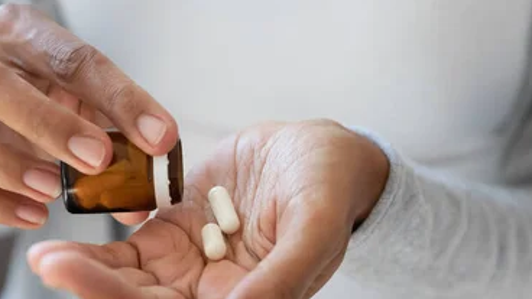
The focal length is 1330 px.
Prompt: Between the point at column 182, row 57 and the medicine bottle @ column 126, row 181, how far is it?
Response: I'd say 14.9 cm.

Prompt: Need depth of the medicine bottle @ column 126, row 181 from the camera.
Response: I'd say 54.3 cm.

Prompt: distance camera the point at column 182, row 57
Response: Maybe 67.4 cm.

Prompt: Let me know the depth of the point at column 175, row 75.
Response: Depth: 66.6 cm.

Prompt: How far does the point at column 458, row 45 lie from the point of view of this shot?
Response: Roughly 65.0 cm.

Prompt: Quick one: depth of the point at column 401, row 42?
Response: It's about 64.4 cm away.

